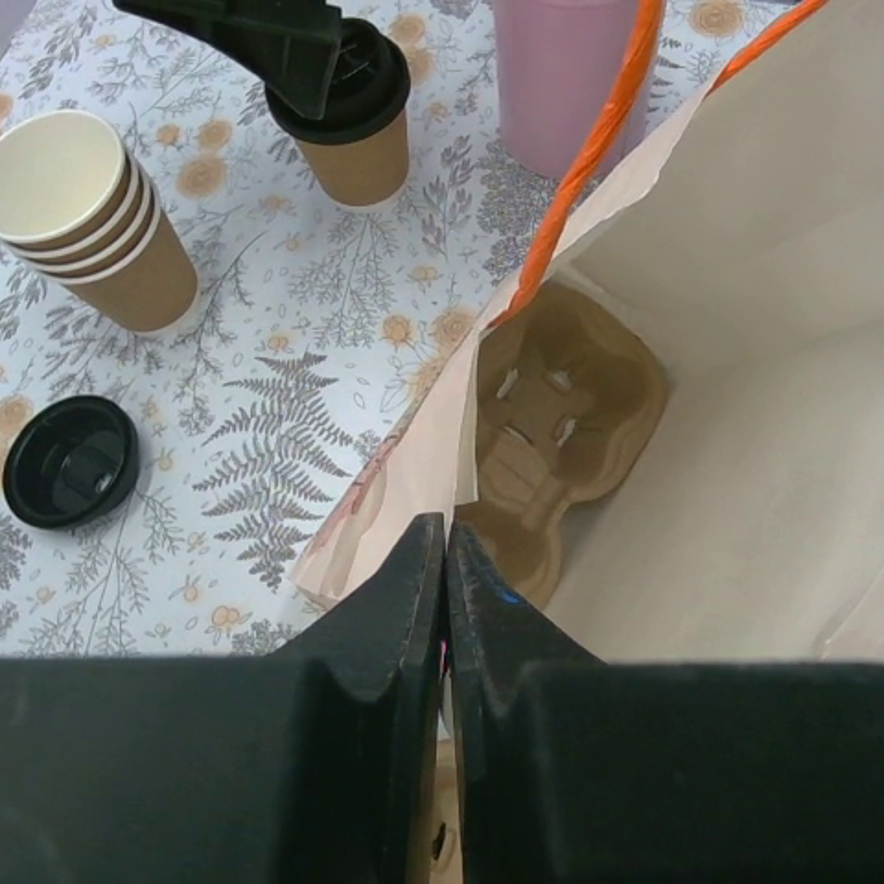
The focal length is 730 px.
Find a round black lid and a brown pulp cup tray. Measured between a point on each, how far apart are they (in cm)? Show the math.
Round black lid: pixel (369, 83), depth ≈ 42.2 cm
Brown pulp cup tray: pixel (569, 387), depth ≈ 40.7 cm
Gap in the image plane ≈ 21.4 cm
Depth gap = 42.2 - 40.7 = 1.5 cm
Total distance = sqrt(gap in the image plane^2 + depth gap^2) = sqrt(21.4^2 + 1.5^2) = 21.5 cm
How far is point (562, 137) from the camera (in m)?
0.47
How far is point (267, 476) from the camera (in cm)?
45.5
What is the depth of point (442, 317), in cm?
48.1
